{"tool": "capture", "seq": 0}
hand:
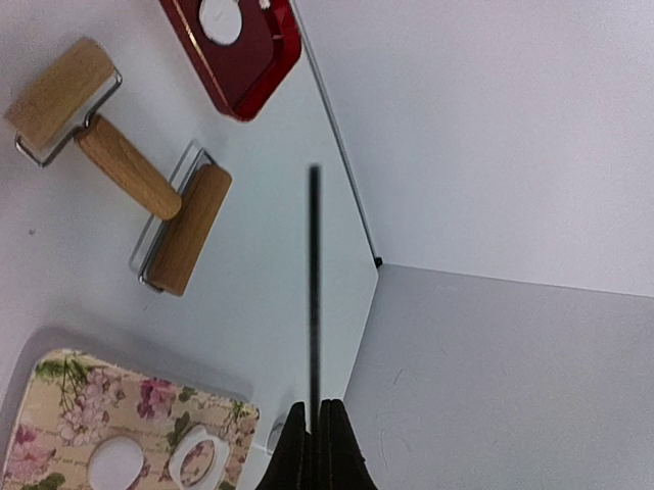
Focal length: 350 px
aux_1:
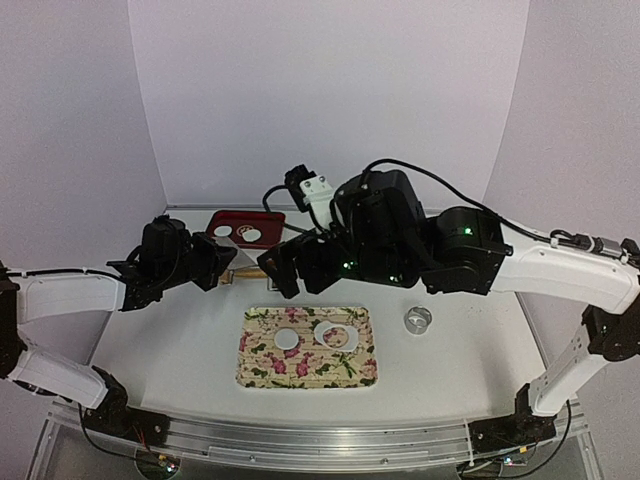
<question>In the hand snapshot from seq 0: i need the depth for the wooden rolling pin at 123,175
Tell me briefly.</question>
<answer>Somewhere near 18.3 centimeters.</answer>
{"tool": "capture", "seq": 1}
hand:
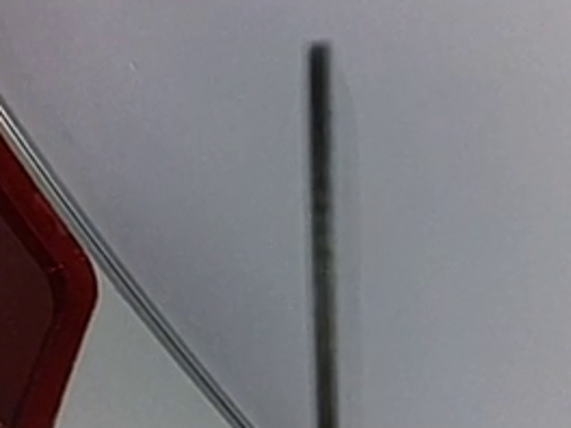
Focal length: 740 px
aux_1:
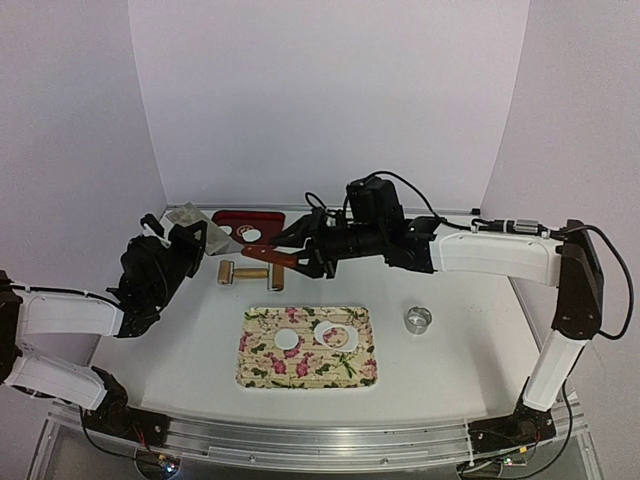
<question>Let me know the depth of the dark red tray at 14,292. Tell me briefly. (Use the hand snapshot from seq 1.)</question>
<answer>Close to 42.7 centimeters.</answer>
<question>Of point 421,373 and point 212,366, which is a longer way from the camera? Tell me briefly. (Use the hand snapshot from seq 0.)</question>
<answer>Point 421,373 is farther.</answer>
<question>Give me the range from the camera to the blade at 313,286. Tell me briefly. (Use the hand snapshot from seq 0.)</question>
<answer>Looks like 52.9 centimeters.</answer>
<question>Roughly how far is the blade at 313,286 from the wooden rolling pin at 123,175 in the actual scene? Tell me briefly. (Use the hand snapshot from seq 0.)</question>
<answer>It's about 37.9 centimeters.</answer>
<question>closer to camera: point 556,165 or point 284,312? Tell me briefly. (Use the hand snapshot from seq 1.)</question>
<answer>Point 556,165 sits closer.</answer>
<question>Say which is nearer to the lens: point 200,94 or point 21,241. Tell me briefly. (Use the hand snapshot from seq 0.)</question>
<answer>Point 21,241 is nearer.</answer>
